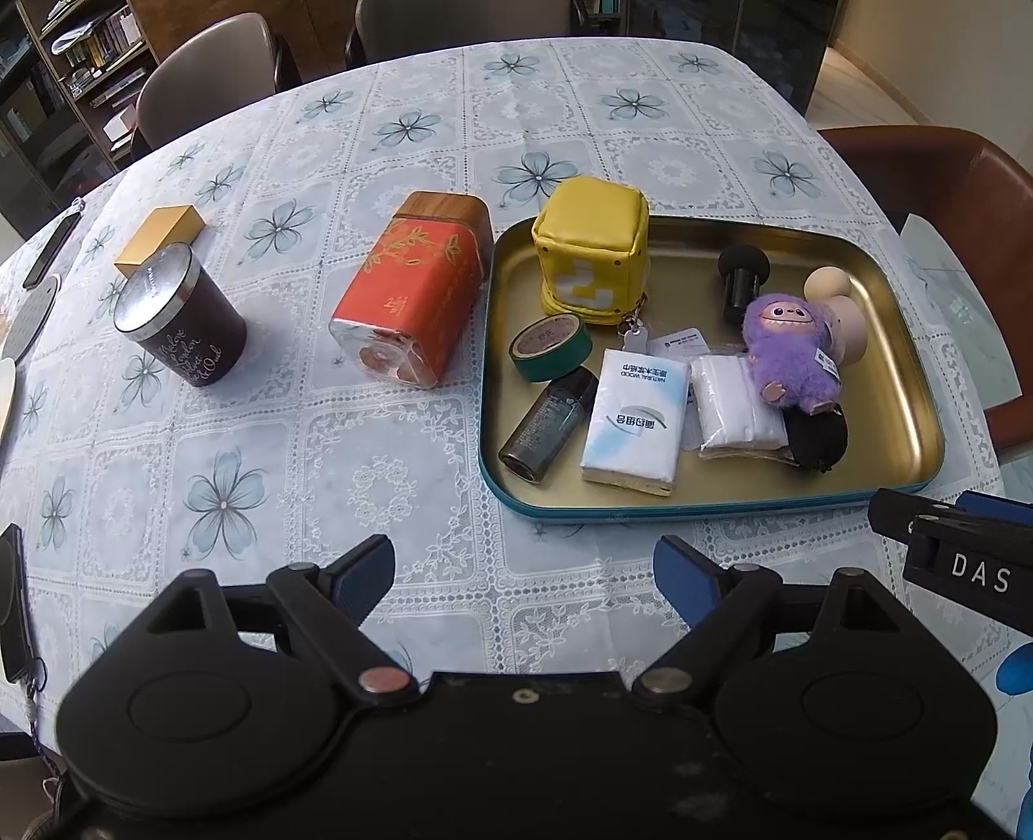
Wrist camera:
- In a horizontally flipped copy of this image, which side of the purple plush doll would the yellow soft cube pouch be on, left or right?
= right
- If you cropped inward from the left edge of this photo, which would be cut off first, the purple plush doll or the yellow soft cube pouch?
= the yellow soft cube pouch
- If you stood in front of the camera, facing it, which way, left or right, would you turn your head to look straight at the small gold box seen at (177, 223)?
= right
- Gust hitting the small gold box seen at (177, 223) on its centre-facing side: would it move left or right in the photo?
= left
